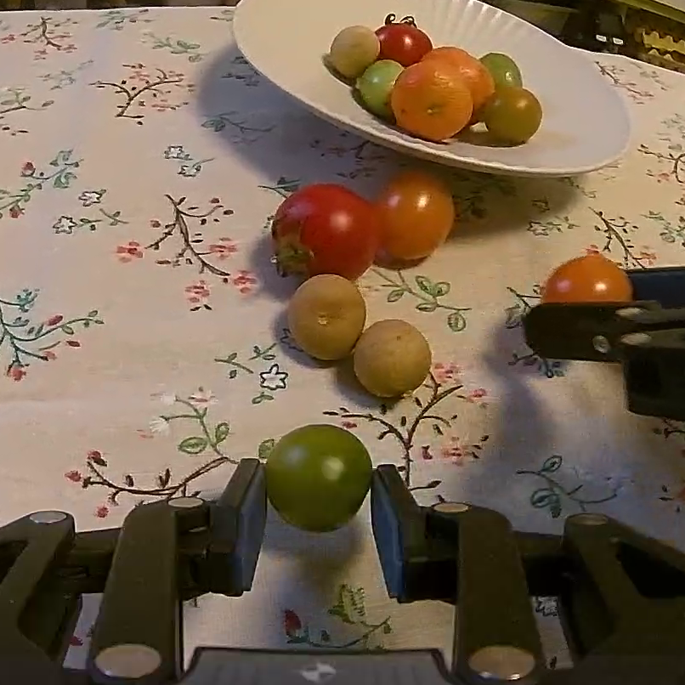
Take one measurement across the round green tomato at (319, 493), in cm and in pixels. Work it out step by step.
Real span ~ 2.6 cm
Edges: (319, 424), (319, 532)
Span in the image = 532 - 424 = 108 px
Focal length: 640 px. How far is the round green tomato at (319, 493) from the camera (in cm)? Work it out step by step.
Depth = focal length * real span / span in the image = 640 * 2.6 / 108 = 15.4 cm
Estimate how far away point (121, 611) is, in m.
0.070
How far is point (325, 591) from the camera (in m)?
0.161
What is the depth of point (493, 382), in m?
0.215
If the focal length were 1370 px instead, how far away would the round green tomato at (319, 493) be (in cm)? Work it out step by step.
Depth = focal length * real span / span in the image = 1370 * 2.6 / 108 = 33.0 cm
